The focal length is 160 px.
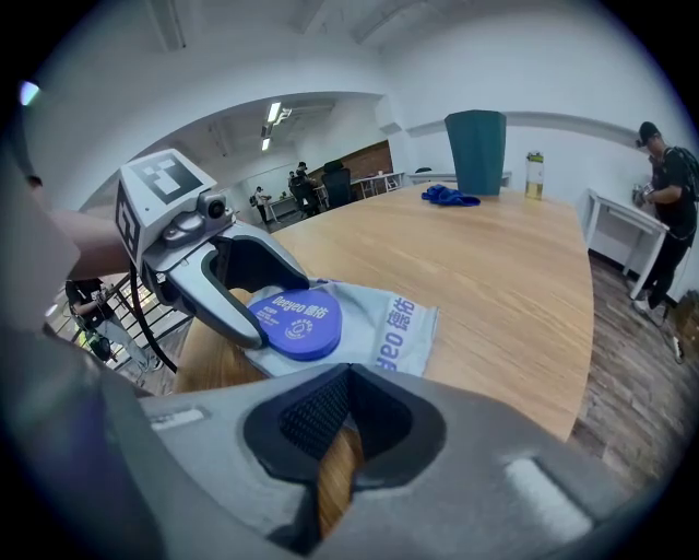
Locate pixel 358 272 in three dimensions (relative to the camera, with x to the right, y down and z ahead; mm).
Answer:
(8, -10, 230)

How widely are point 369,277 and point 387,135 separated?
11.628 ft

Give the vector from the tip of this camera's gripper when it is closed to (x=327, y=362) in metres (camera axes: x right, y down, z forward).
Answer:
(-0.014, 0.013, 0.015)

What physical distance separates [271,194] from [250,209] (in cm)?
88.7

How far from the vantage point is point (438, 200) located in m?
0.427

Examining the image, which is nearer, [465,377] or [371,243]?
[465,377]

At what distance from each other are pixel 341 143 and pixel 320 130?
1.000 meters

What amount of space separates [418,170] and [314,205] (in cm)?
244.9

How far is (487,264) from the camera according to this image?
7.08 inches

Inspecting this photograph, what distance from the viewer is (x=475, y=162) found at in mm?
407

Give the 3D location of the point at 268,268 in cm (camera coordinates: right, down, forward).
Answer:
(-9.3, -1.2, 16.9)

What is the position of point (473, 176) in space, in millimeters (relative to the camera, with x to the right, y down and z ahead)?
(419, -359, 444)

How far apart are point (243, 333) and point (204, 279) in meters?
0.052

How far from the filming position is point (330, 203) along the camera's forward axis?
2.675 meters

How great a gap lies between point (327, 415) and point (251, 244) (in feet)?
0.529

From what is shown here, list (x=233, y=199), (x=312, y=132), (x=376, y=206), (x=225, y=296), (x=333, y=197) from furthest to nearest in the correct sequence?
(x=233, y=199), (x=312, y=132), (x=333, y=197), (x=376, y=206), (x=225, y=296)

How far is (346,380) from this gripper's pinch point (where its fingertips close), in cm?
1.5

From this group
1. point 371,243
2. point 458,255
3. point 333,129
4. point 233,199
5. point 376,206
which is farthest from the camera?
point 233,199

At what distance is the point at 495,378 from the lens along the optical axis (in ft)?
0.273

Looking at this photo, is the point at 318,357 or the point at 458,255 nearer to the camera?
the point at 318,357

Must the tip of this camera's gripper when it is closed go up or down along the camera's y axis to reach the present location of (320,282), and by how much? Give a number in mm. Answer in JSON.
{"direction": "up", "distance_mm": 50}

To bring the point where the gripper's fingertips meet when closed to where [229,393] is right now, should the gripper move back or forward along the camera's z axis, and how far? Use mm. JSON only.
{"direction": "back", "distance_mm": 58}

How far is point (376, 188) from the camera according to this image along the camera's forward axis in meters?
3.406

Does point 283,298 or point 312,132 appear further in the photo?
point 312,132

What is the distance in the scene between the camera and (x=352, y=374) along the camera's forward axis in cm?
9.8

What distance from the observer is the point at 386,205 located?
55.0 centimetres

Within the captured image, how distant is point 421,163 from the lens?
7.800 feet
